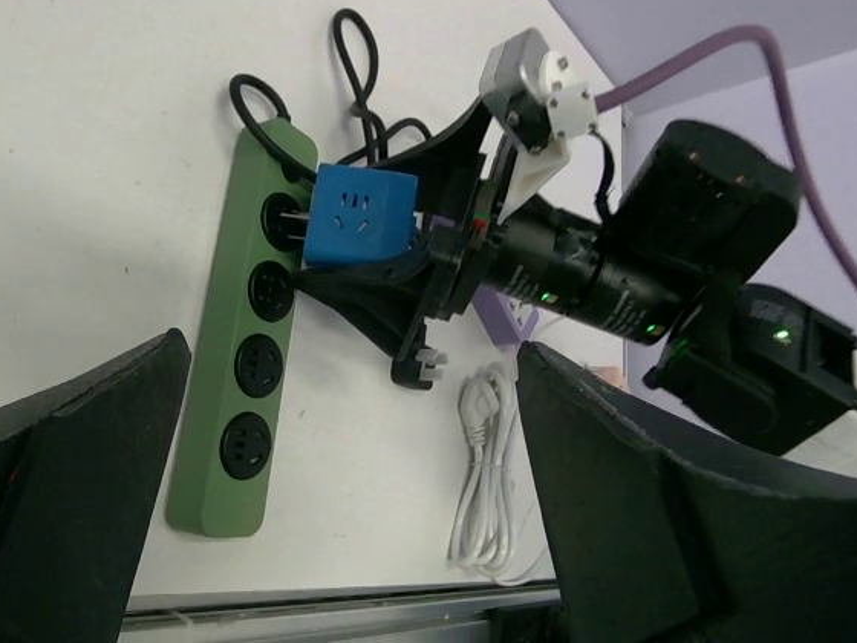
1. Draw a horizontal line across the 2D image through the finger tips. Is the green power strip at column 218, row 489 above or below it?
In the 2D image, the green power strip at column 218, row 489 is below the finger tips.
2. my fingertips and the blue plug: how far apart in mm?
Measured at the fingertips, my distance to the blue plug is 197 mm.
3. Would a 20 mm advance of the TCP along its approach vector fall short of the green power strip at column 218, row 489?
Yes.
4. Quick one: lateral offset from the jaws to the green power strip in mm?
The lateral shift required before the jaws line up with the green power strip is 78 mm to the left.
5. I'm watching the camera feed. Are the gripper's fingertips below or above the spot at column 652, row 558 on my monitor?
The gripper's fingertips appear above the spot at column 652, row 558 in the camera image.
